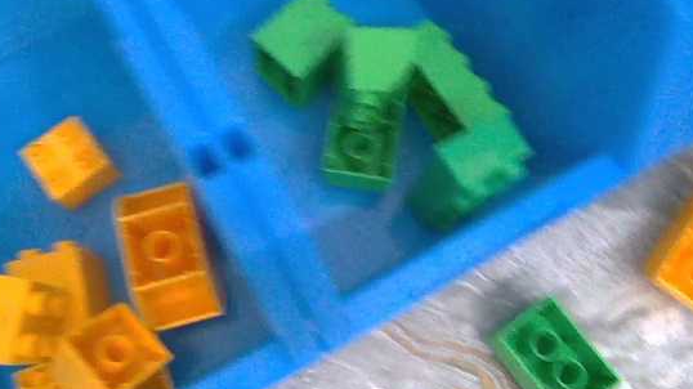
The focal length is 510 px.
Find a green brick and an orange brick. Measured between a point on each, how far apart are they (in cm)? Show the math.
Green brick: at (548, 354), depth ≈ 22.5 cm
Orange brick: at (169, 277), depth ≈ 21.6 cm
Offset across the image ≈ 17.1 cm
Depth offset = 22.5 - 21.6 = 0.9 cm
Total distance = √(offset across the image² + depth offset²) = √(17.1² + 0.9²) = 17.1 cm
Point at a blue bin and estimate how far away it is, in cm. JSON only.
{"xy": [3, 43], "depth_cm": 26.5}
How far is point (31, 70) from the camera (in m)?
0.27
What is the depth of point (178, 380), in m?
0.24
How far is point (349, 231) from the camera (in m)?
0.25
